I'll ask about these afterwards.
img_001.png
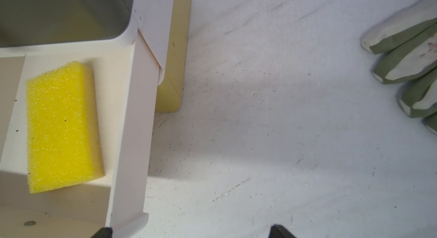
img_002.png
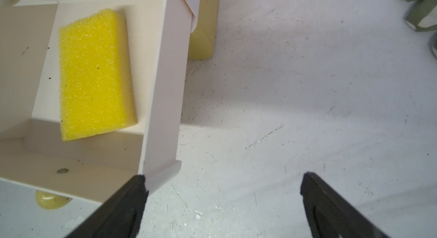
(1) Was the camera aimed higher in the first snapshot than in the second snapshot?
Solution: Yes
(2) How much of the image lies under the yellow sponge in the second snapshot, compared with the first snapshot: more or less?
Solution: More
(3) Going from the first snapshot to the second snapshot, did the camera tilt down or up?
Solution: Down
